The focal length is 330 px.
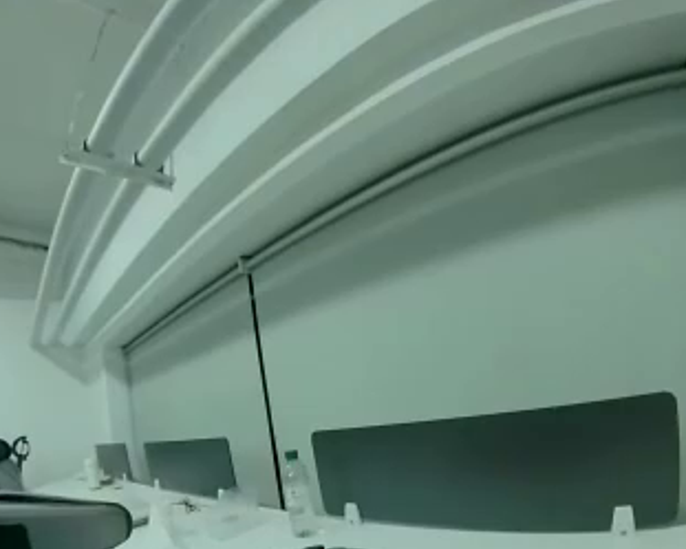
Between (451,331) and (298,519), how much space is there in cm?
71.2

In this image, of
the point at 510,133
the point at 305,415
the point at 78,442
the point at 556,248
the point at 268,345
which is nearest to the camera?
the point at 556,248

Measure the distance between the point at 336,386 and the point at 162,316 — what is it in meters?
1.73

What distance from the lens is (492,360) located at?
92.2 centimetres

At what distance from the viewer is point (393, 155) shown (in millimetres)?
1191

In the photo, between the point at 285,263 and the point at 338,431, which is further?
the point at 285,263

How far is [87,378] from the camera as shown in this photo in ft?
9.86

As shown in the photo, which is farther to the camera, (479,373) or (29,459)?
(29,459)

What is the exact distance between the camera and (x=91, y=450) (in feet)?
8.37

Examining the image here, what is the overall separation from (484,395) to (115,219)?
185.1 centimetres

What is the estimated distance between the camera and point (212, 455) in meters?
1.11

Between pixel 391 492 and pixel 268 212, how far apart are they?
115.5 cm

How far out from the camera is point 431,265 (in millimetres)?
1117

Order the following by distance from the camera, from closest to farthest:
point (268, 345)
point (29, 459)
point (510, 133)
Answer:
point (510, 133)
point (268, 345)
point (29, 459)

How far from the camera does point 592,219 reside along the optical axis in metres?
0.85

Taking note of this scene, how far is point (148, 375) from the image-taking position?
95.44 inches

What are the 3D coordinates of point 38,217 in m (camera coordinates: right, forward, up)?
(-3.328, 3.072, 0.901)

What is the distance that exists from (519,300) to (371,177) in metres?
0.68

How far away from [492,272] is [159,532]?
1230mm

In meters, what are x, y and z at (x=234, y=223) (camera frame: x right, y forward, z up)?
(-0.469, 1.481, 0.237)

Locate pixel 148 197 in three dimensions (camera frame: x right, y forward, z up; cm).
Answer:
(-112.1, 187.5, 51.2)

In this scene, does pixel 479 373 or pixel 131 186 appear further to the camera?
pixel 131 186

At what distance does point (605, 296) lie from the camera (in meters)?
0.78
